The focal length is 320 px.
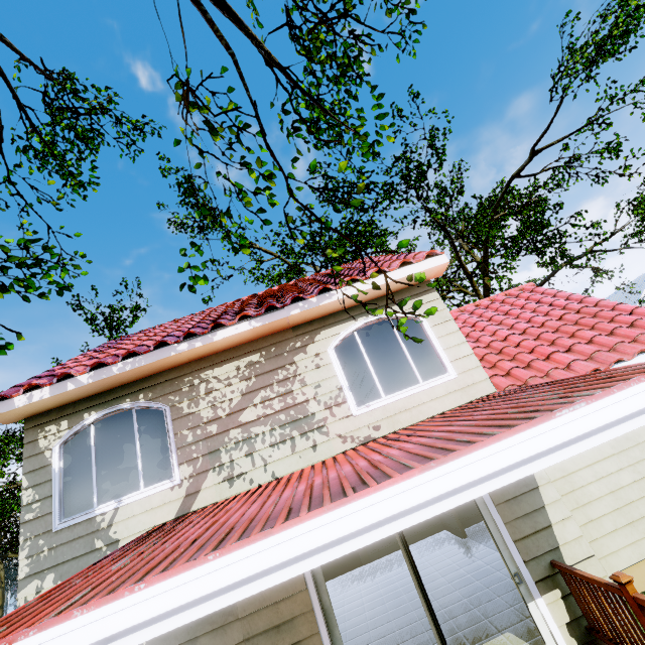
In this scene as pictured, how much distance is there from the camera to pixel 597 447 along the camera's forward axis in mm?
6195

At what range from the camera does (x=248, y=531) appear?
244 cm

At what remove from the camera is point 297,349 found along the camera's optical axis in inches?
241

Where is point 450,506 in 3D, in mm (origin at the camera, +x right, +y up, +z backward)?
(903, -1292, -2266)

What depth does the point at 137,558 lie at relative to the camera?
9.96 ft

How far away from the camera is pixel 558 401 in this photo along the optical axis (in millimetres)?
2734

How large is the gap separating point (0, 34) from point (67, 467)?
25.8ft

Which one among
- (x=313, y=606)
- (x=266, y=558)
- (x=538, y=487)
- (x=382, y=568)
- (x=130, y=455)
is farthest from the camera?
(x=382, y=568)

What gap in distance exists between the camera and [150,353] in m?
5.68

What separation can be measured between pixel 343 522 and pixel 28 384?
19.9 feet

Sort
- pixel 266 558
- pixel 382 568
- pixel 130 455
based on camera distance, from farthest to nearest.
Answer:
pixel 382 568, pixel 130 455, pixel 266 558

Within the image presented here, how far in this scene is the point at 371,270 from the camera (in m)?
6.31

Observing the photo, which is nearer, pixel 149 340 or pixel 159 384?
pixel 159 384

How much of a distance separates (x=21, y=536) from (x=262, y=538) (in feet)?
17.8

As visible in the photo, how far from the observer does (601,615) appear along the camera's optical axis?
12.9ft

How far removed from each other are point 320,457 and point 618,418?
12.9 ft

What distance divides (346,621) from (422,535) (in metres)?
4.92

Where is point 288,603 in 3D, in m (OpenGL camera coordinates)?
(-0.47, -3.93, -4.51)

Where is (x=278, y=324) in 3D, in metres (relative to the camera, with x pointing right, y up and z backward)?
(-0.82, -0.03, -6.02)

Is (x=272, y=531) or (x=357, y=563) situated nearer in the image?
(x=272, y=531)

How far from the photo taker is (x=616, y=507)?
227 inches

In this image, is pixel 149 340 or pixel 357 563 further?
pixel 357 563

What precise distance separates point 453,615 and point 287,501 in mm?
5686
